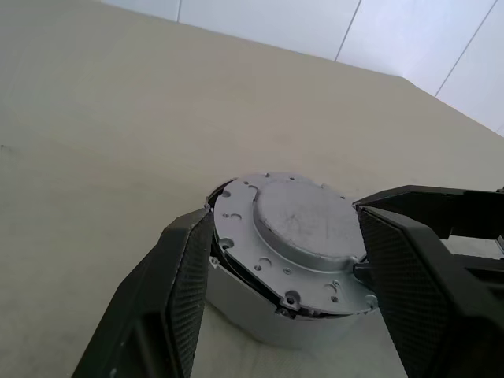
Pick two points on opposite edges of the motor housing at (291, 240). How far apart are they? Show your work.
Real size ≈ 9.2 cm
Edge pixels: (290, 348), (293, 174)
Size in pixels = √((293 − 290)² + (348 − 174)²) = 174 px
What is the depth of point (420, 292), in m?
0.066
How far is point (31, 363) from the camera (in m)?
0.112
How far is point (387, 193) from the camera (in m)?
0.180
